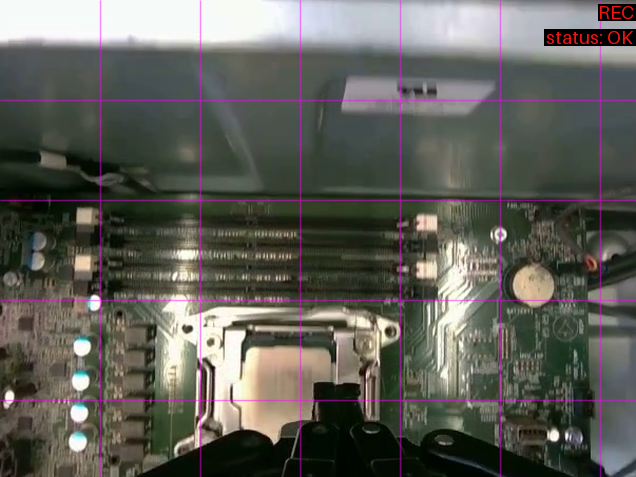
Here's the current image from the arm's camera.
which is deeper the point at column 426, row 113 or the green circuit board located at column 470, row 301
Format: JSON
{"estimate": "green circuit board located at column 470, row 301"}
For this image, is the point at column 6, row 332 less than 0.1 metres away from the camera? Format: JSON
{"estimate": false}
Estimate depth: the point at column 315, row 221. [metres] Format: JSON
{"estimate_m": 0.196}
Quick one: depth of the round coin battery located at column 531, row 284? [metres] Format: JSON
{"estimate_m": 0.195}
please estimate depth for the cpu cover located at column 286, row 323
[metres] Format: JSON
{"estimate_m": 0.190}
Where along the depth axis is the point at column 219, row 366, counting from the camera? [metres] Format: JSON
{"estimate_m": 0.185}
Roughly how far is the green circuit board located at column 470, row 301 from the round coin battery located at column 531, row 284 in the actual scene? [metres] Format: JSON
{"estimate_m": 0.028}
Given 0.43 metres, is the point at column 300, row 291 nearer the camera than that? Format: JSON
{"estimate": true}
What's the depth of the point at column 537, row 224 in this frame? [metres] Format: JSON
{"estimate_m": 0.203}
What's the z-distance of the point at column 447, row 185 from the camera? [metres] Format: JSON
{"estimate_m": 0.177}
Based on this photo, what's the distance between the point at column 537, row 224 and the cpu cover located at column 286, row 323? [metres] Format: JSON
{"estimate_m": 0.129}
